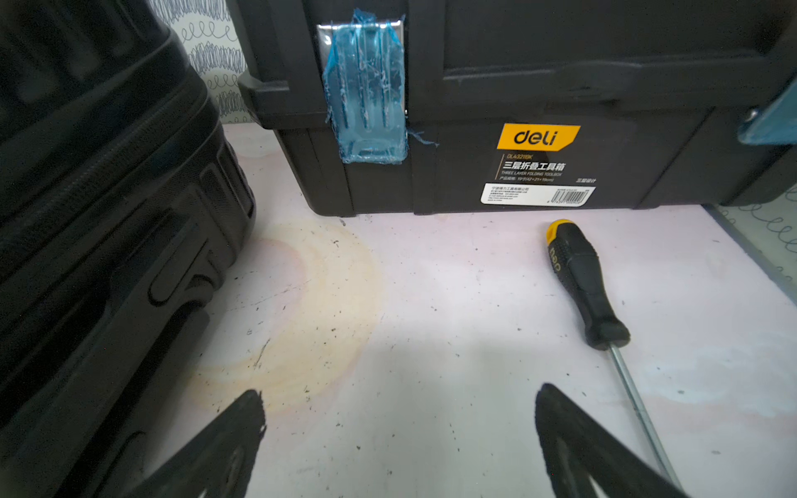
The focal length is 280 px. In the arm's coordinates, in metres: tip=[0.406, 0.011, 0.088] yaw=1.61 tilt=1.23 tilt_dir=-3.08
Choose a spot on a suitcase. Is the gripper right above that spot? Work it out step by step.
Suitcase: at (107, 215)
Spot straight below the gripper: (402, 448)
Gap right in the image ≈ -0.118 m
Gap up in the image ≈ 0.057 m
Image right, in the arm's axes = (cos(yaw), sin(yaw)) = (cos(1.61), sin(1.61)) = (-0.039, 0.999)
Image up, in the arm's axes = (-sin(yaw), cos(yaw)) = (-0.999, -0.039)
Move = gap right × image right + gap up × image up = -0.118 × (-0.039, 0.999) + 0.057 × (-0.999, -0.039) = (-0.052, -0.120) m
Target = tip + move = (0.406, 0.011) + (-0.052, -0.120) = (0.354, -0.109) m
Length of the move = √((-0.052)² + (-0.120)²) = 0.131 m
Lined up (within 0.02 m)? 0.131 ≥ 0.02, so no
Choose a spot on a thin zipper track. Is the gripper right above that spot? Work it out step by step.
Thin zipper track: at (128, 142)
Spot straight below the gripper: (402, 448)
Gap right in the image ≈ -0.114 m
Gap up in the image ≈ 0.083 m
Image right, in the arm's axes = (cos(yaw), sin(yaw)) = (cos(1.61), sin(1.61)) = (-0.039, 0.999)
Image up, in the arm's axes = (-sin(yaw), cos(yaw)) = (-0.999, -0.039)
Move = gap right × image right + gap up × image up = -0.114 × (-0.039, 0.999) + 0.083 × (-0.999, -0.039) = (-0.078, -0.117) m
Target = tip + move = (0.406, 0.011) + (-0.078, -0.117) = (0.328, -0.106) m
Length of the move = √((-0.078)² + (-0.117)²) = 0.141 m
Lined up (within 0.02 m)? 0.141 ≥ 0.02, so no
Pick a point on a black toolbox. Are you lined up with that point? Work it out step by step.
Black toolbox: at (517, 86)
Spot straight below the gripper: (402, 448)
Gap right in the image ≈ 0.072 m
Gap up in the image ≈ 0.141 m
Image right, in the arm's axes = (cos(yaw), sin(yaw)) = (cos(1.61), sin(1.61)) = (-0.039, 0.999)
Image up, in the arm's axes = (-sin(yaw), cos(yaw)) = (-0.999, -0.039)
Move = gap right × image right + gap up × image up = 0.072 × (-0.039, 0.999) + 0.141 × (-0.999, -0.039) = (-0.144, 0.066) m
Target = tip + move = (0.406, 0.011) + (-0.144, 0.066) = (0.262, 0.077) m
Length of the move = √((-0.144)² + 0.066²) = 0.158 m
Lined up (within 0.02 m)? 0.158 ≥ 0.02, so no
